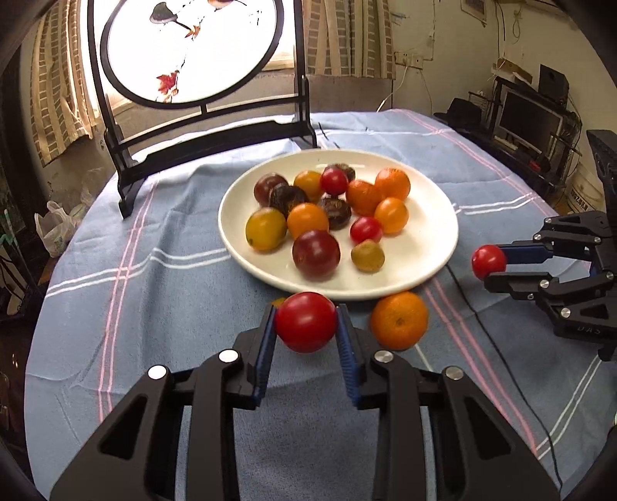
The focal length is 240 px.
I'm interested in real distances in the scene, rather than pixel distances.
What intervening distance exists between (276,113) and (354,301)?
1.049 metres

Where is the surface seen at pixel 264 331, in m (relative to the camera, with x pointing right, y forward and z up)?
(-0.017, 0.095, -0.033)

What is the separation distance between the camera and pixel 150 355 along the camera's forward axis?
5.72 inches

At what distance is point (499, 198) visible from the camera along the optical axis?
302 mm

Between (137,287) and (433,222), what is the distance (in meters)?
0.331

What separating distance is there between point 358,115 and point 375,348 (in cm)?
66.6

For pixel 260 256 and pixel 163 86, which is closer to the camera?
pixel 260 256

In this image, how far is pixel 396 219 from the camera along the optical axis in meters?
0.220

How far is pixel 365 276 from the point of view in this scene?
20.0 centimetres

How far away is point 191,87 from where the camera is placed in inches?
10.87

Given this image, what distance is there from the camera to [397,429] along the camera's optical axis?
0.150 feet

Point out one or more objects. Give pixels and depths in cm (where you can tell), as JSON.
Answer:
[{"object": "orange", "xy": [399, 321], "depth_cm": 14.6}, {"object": "blue tablecloth", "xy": [154, 308], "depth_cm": 17.8}, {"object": "dark cable", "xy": [489, 336]}, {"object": "white plate", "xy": [424, 247], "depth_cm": 21.8}]

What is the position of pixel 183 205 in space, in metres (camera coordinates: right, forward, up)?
(-0.165, 0.289, 0.065)

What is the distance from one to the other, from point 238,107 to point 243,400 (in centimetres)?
40.4

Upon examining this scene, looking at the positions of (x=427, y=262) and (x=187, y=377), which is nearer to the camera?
(x=187, y=377)

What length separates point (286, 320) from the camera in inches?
4.18

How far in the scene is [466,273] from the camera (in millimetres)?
199

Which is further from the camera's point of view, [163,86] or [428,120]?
[428,120]
